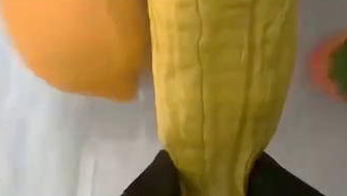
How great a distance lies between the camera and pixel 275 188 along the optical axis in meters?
0.08

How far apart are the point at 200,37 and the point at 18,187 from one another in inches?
5.53

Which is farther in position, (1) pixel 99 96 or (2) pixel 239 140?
(1) pixel 99 96

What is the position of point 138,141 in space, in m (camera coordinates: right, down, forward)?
(-0.017, 0.021, 0.165)

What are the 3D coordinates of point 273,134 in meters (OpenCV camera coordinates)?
(0.027, 0.010, 0.090)

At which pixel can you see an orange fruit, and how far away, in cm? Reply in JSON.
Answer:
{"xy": [67, 6], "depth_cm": 11.3}

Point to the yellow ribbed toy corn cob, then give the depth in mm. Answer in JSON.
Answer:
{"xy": [222, 55], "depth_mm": 79}

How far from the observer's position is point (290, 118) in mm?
159

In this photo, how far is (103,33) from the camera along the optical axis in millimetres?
114

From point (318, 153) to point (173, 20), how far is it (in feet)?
0.39

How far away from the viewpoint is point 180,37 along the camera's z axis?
8.0 centimetres

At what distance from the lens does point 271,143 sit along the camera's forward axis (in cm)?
16.1

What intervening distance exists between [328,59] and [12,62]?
143 millimetres

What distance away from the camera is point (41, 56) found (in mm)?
118

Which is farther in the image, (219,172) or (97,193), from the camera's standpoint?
(97,193)

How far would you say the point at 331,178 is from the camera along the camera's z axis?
16.2cm

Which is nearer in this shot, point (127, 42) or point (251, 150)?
point (251, 150)

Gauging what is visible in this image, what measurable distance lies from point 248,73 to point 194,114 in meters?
0.02

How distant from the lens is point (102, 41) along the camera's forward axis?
0.12m
